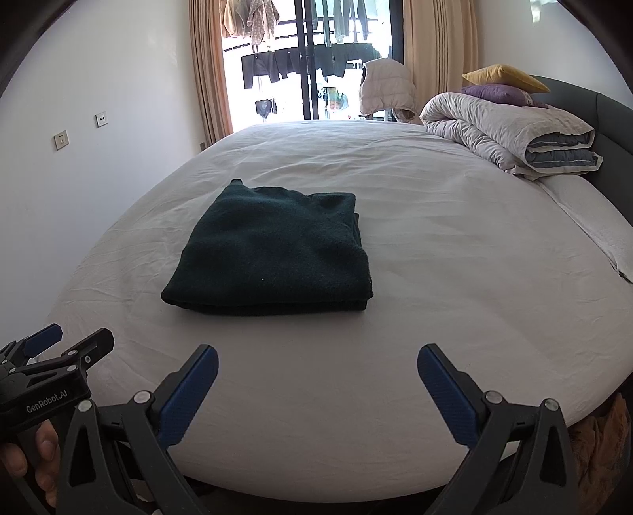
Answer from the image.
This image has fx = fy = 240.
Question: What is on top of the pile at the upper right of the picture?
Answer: A yellow pillow

Question: Between the spot at pixel (175, 332) and the spot at pixel (312, 293), what's the distance? In m, please.
Answer: About 0.176 meters.

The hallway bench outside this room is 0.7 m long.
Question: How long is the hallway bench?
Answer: The hallway bench is 0.7 m long.

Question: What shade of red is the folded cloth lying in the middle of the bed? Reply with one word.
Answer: Green

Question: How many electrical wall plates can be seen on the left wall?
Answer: There are two wall plates on the left wall.

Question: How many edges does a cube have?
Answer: A cube has 12 edges.

